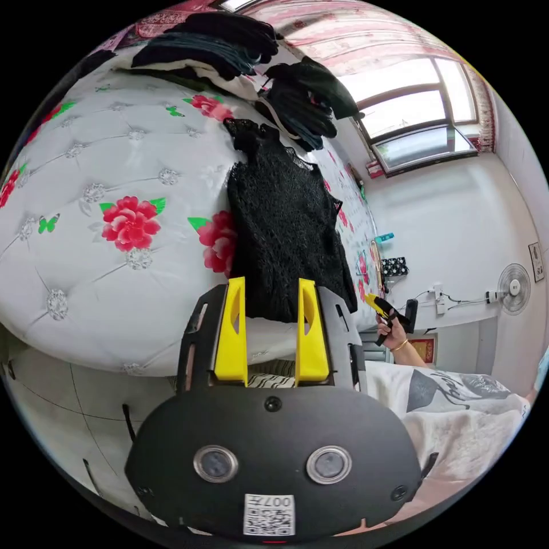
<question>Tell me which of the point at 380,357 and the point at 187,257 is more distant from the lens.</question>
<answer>the point at 380,357</answer>
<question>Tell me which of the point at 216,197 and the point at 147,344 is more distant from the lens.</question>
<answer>the point at 216,197</answer>
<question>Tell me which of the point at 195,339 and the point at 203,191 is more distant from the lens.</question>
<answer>the point at 203,191</answer>
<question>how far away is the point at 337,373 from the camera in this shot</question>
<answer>6.1 centimeters</answer>
